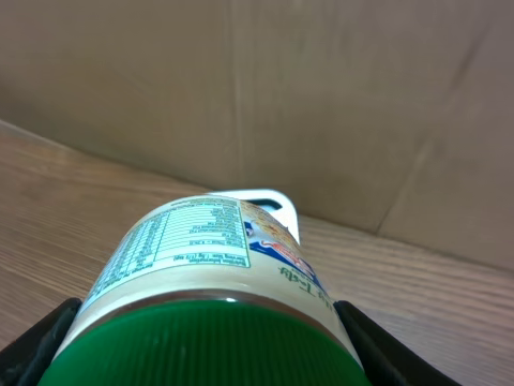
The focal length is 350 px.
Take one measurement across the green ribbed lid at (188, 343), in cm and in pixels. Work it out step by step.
Physical size ≈ 5.1 cm
Edge pixels: (72, 343), (335, 343)
Apparent size = 335 − 72 = 263 px
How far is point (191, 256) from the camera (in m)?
0.081
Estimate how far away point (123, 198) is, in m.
0.403
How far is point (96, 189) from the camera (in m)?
0.415
